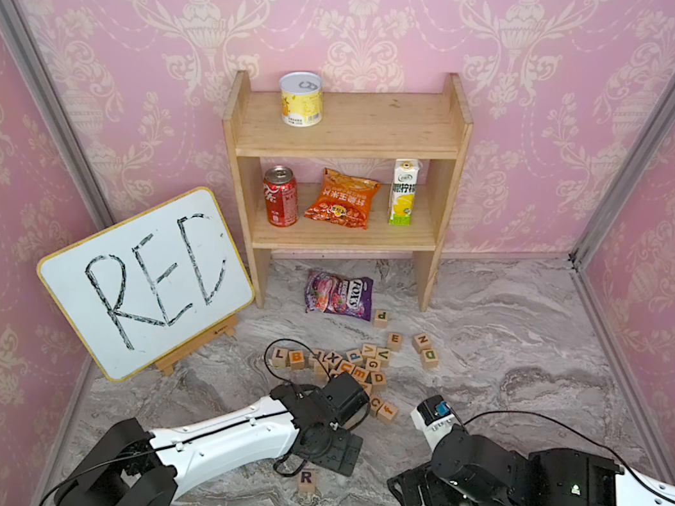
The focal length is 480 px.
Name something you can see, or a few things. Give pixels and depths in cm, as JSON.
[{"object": "green white drink carton", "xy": [403, 191], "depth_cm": 92.4}, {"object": "orange snack bag", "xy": [347, 199], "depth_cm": 98.8}, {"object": "purple candy bag", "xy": [325, 291], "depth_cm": 111.0}, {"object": "whiteboard with yellow rim", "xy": [141, 288], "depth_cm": 91.4}, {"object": "red soda can", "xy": [280, 188], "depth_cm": 90.9}]
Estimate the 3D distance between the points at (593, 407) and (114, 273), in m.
0.97
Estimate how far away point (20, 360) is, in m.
0.86
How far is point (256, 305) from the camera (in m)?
1.11
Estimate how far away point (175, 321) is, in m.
0.98
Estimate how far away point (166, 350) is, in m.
0.98
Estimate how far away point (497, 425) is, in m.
0.94
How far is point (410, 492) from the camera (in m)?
0.61
